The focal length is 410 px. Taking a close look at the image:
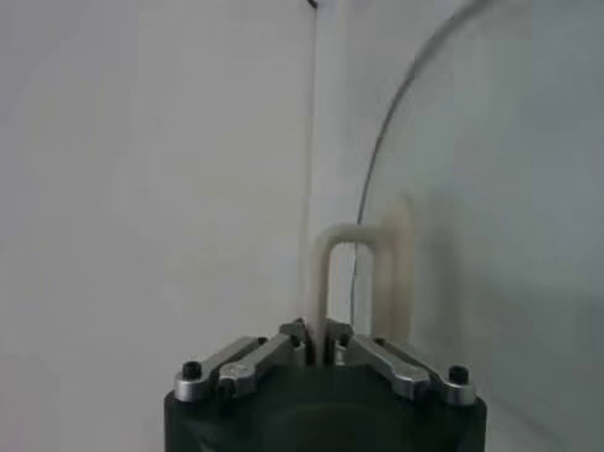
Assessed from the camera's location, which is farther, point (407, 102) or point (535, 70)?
point (407, 102)

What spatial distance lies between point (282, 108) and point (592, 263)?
18.56 inches

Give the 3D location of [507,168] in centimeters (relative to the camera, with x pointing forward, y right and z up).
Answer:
(17.9, 9.1, 2.5)

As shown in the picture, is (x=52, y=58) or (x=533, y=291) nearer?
(x=533, y=291)

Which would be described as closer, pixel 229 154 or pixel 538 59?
pixel 538 59

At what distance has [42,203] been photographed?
50.8 centimetres

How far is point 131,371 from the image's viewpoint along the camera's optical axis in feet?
1.735

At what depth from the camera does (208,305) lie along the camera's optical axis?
0.545m

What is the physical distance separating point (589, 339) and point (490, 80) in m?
0.121

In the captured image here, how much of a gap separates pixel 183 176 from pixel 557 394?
48.1 centimetres

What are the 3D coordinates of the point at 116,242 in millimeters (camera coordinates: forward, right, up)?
(524, -243, -22)

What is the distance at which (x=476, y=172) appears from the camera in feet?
0.655

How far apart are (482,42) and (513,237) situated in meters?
0.098

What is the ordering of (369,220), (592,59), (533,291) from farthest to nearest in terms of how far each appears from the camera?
(369,220)
(533,291)
(592,59)

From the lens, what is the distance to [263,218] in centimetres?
55.6

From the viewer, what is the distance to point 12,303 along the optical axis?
0.504 meters

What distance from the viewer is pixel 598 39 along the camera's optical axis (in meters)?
0.137

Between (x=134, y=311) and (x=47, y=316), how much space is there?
10.8 cm

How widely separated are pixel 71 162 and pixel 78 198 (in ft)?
0.152

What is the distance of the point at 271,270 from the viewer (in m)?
0.559

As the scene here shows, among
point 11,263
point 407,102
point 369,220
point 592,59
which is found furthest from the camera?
point 11,263

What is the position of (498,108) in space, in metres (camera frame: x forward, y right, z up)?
(0.185, 0.090, 0.054)

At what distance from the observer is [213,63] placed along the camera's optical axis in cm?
54.2
